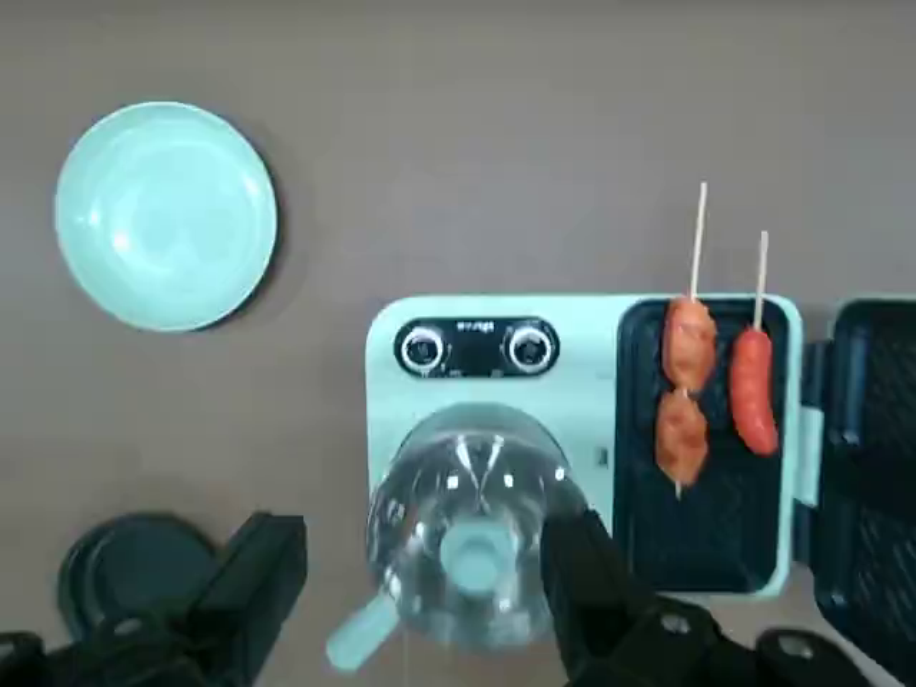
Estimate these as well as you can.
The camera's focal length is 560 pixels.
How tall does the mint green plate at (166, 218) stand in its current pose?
21 mm

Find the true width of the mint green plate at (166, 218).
198 mm

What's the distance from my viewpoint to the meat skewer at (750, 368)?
425 mm

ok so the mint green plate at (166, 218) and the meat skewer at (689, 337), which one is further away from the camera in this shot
the mint green plate

